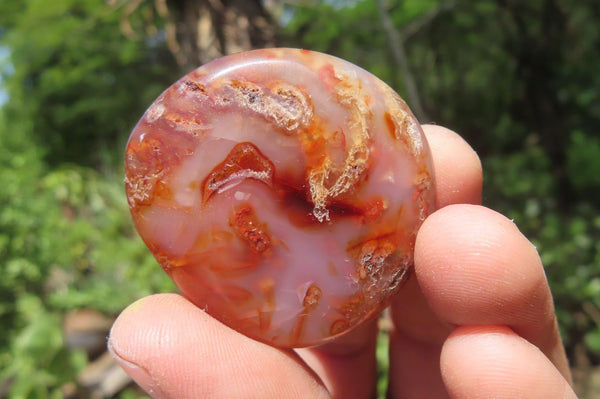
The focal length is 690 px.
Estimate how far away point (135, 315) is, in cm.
12.0
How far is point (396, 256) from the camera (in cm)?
12.1
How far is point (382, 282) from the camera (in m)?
0.122
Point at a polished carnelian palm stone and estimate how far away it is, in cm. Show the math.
Pixel: (281, 193)
Edge pixels: (146, 115), (410, 265)
Size in the image = √((410 − 146)² + (265 − 115)²) = 304 px
Physical size ≈ 5.3 cm
Depth = focal length × physical size / size in the image = 690 × 5.3 / 304 = 12.0 cm
